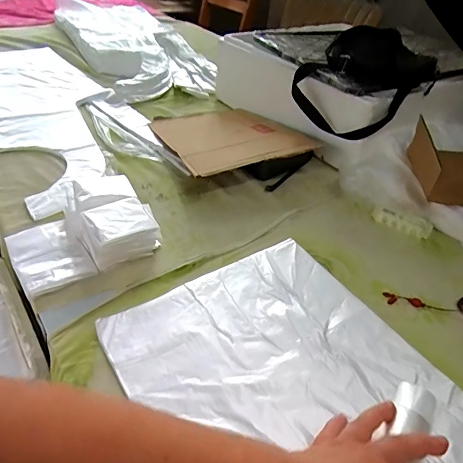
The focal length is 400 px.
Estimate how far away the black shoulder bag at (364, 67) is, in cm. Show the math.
Endpoints: (306, 117), (400, 35)
True span ≈ 23.1 cm
Apparent span = sqrt((400 - 306)^2 + (117 - 35)^2) = 125 px
Depth = focal length * true span / apparent span = 400 * 23.1 / 125 = 73.9 cm
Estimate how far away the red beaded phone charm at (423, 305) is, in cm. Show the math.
Endpoints: (387, 300), (462, 305)
True span ≈ 10.2 cm
Apparent span = sqrt((462 - 387)^2 + (305 - 300)^2) = 75 px
Depth = focal length * true span / apparent span = 400 * 10.2 / 75 = 54.4 cm
